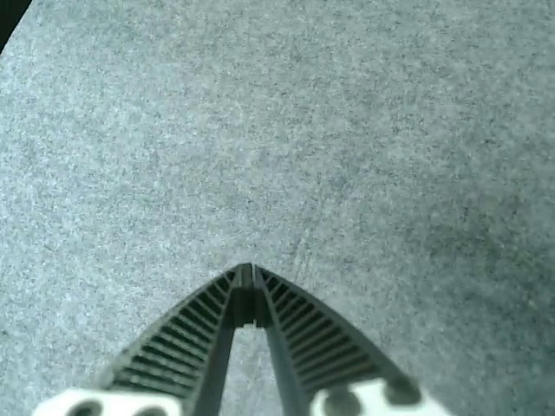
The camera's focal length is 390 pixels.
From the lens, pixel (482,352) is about 28.2 centimetres away.
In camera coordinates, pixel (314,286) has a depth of 31.0 centimetres.
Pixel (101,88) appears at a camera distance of 38.2 centimetres.
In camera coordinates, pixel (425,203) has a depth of 31.0 centimetres.
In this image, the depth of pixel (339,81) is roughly 34.4 centimetres.
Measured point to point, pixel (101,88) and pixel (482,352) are 39.9 centimetres apart.
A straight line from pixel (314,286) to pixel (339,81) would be 17.9 centimetres long.
